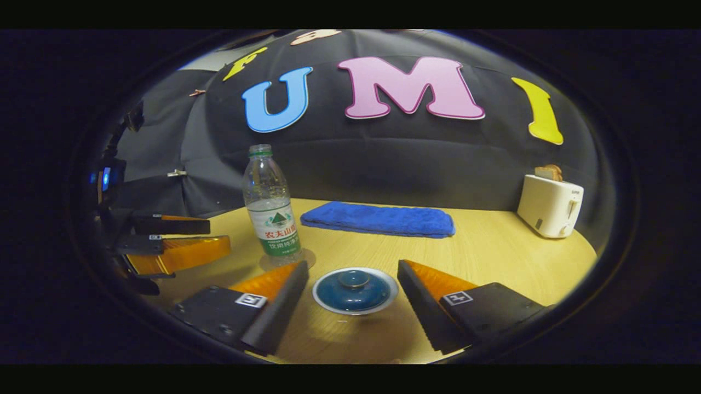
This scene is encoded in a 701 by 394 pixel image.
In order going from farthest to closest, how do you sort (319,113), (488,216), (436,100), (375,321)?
(319,113) → (488,216) → (436,100) → (375,321)

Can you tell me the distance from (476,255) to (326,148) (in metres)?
0.50

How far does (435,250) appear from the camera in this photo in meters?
0.25

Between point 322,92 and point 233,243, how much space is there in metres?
0.53

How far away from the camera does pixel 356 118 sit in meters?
0.39

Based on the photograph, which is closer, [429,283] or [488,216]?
[429,283]

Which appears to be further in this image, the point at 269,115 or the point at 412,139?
the point at 269,115

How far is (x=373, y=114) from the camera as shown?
14.39 inches

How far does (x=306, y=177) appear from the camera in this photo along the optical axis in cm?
56.0

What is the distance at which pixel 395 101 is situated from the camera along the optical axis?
322mm

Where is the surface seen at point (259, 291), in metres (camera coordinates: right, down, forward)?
(-0.060, 0.061, 0.082)

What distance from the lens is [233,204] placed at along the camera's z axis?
663 millimetres

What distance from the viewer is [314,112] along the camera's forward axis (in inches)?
16.05

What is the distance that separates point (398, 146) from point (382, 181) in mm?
130

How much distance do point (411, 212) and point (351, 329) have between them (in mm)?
340

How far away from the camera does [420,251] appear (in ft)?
0.84

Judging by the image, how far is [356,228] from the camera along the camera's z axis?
0.35m

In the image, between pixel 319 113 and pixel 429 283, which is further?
pixel 319 113

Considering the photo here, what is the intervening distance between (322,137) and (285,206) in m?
0.35

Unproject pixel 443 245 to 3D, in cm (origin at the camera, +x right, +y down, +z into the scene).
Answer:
(16.9, 7.4, 25.9)

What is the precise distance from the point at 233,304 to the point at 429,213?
415 millimetres

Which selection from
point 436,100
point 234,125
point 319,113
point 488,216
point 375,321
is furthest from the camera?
point 234,125

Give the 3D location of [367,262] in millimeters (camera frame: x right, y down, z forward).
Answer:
(26, 90, 241)
